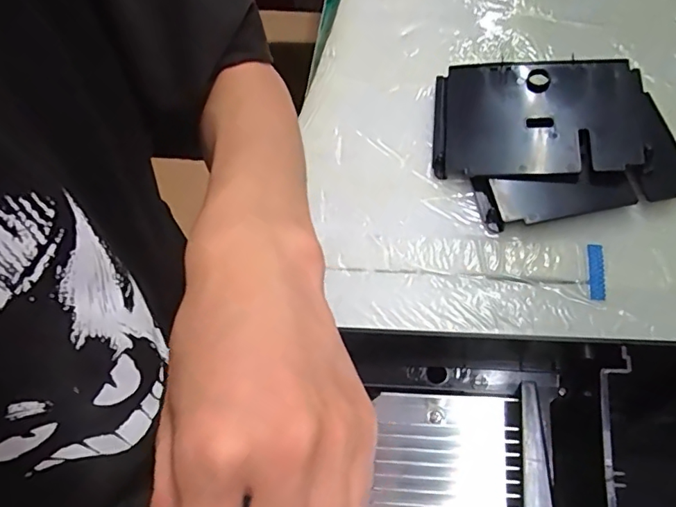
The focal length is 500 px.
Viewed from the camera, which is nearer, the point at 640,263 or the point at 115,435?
the point at 115,435

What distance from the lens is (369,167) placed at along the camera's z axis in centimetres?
47.3

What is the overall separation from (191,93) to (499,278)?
24.3 cm

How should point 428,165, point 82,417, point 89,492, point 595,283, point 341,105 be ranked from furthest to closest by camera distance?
1. point 341,105
2. point 428,165
3. point 595,283
4. point 89,492
5. point 82,417

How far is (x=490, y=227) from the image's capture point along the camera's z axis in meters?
0.409

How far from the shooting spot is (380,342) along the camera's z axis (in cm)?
24.7

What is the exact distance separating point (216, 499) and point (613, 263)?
34.7 cm

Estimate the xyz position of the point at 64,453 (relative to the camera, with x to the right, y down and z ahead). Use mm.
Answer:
(-147, 111, 293)

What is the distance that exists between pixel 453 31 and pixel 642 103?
21.1 centimetres

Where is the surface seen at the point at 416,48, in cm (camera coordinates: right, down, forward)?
(8.2, -20.1, 52.9)

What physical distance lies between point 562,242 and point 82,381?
1.111 feet

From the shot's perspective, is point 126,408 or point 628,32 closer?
point 126,408

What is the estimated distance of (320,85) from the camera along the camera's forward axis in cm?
52.7

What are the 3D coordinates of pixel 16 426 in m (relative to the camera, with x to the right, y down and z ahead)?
(-0.155, 0.087, 0.268)

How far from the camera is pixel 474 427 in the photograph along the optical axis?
0.367 m

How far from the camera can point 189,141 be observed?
34.0 centimetres

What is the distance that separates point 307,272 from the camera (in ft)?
0.686

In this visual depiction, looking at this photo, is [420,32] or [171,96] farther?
[420,32]

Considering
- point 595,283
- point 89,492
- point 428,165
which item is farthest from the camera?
point 428,165

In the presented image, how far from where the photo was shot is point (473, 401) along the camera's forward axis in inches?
14.19

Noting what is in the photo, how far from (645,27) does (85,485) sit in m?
0.638

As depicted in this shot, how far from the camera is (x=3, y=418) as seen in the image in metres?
0.263

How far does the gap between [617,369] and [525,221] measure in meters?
0.208
